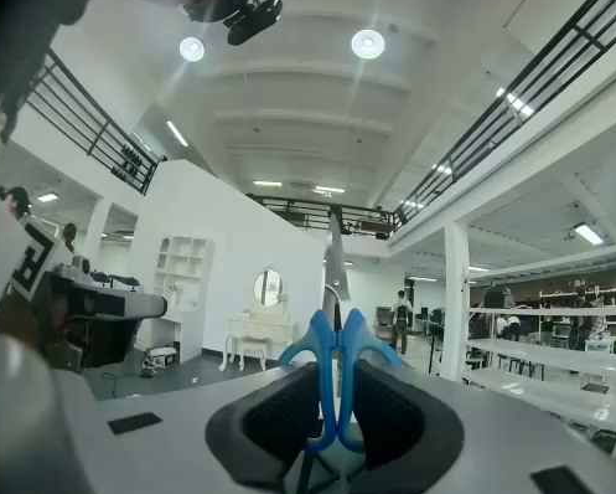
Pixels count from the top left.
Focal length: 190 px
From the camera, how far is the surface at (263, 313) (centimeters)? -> The surface at (263, 313) appears at a camera distance of 277.9 cm.
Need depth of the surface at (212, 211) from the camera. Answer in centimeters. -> From the lens, the surface at (212, 211) is about 331.4 cm away.
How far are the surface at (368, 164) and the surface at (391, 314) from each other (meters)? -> Measured in 3D, the distance from the surface at (368, 164) to the surface at (391, 314) is 5.359 m.
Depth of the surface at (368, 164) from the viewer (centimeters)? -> The z-distance from the camera to the surface at (368, 164) is 645.7 cm.
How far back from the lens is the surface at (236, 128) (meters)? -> Seen from the camera, the surface at (236, 128) lies at a depth of 5.780 m.
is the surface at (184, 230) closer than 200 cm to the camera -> No.
